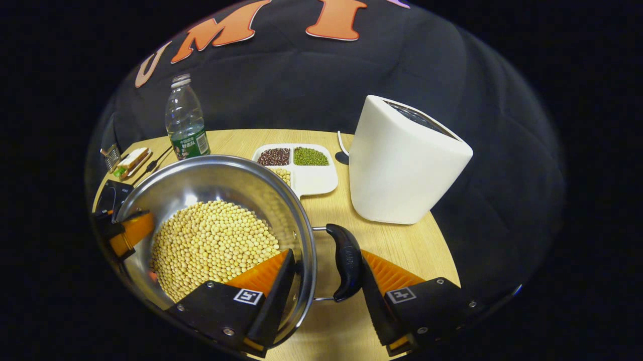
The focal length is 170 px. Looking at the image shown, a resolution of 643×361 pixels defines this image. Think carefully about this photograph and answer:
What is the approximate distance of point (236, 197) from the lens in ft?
0.641

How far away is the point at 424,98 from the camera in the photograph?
1.327 ft

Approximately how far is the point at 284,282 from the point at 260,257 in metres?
0.080

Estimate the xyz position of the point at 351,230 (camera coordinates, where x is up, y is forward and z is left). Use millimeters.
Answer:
(-70, 208, -39)

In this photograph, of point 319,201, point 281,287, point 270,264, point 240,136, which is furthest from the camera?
point 240,136

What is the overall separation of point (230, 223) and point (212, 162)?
0.092 meters

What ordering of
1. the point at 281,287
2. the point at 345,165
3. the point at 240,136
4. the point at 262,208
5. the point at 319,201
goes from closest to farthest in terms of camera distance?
the point at 281,287
the point at 262,208
the point at 319,201
the point at 345,165
the point at 240,136

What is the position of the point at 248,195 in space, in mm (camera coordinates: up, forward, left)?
(-16, 190, 93)

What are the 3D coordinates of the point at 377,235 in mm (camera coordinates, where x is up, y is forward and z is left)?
(-80, 205, -76)

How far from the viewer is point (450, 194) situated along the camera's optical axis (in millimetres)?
493

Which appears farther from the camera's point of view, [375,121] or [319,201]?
[319,201]

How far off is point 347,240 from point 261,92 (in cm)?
50.9

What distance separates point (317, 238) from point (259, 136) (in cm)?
35.0

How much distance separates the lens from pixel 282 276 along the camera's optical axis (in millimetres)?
91

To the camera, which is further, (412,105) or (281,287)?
(412,105)

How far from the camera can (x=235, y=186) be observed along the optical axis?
0.188 m

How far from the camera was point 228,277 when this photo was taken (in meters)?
0.126

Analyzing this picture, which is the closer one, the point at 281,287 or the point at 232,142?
the point at 281,287

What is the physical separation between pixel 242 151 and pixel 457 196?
0.741 m

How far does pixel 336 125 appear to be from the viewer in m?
0.507

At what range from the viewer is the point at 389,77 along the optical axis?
37.1 cm

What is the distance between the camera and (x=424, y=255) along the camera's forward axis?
0.589ft

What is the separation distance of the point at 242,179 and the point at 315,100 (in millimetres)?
398
